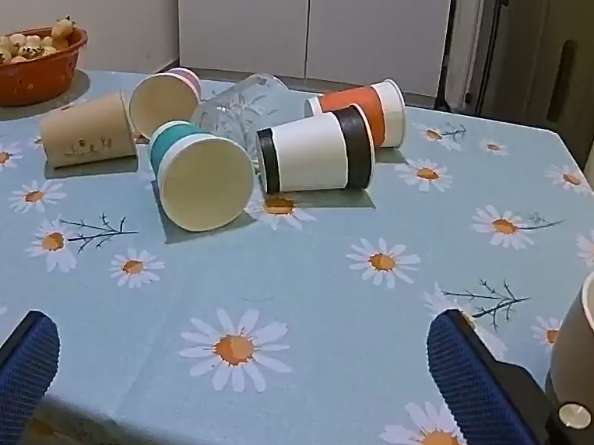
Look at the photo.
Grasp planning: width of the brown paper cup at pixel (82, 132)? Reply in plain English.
Maybe 0.058 meters.

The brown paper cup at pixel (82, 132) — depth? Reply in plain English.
The camera is 0.428 meters from the brown paper cup at pixel (82, 132).

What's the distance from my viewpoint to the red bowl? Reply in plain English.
0.559 meters, roughly.

